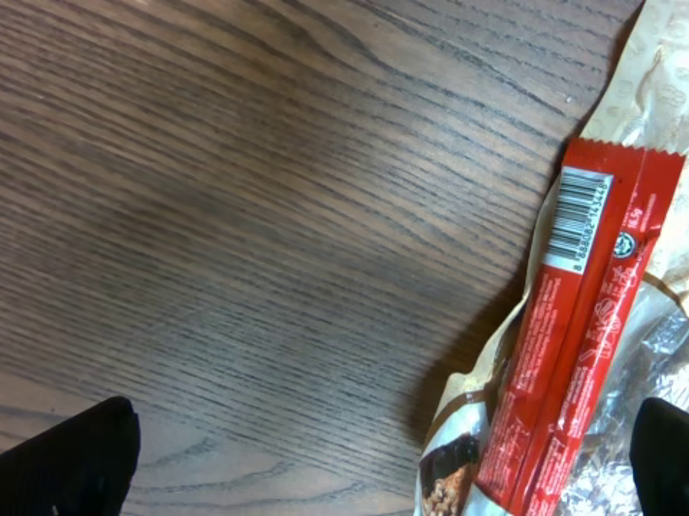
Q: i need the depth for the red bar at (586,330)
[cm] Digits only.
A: 14.1
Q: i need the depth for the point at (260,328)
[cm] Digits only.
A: 17.0
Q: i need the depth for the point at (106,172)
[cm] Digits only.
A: 15.7
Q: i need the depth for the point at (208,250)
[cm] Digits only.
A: 16.3
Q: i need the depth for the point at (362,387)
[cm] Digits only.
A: 17.6
